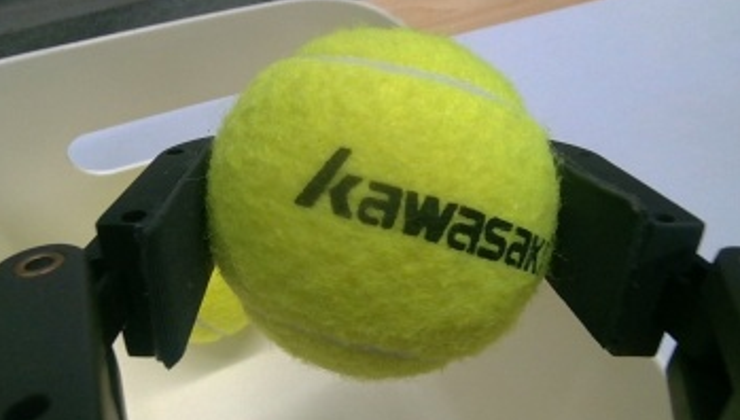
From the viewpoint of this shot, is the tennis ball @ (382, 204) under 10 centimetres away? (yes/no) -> yes
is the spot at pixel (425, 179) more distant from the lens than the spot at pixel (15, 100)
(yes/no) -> no
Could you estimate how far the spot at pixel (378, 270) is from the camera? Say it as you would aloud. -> eight centimetres
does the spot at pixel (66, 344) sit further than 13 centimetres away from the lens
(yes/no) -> no
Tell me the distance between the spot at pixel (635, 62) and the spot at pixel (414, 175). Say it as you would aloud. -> thirty-nine centimetres
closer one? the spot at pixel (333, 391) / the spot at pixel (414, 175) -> the spot at pixel (414, 175)
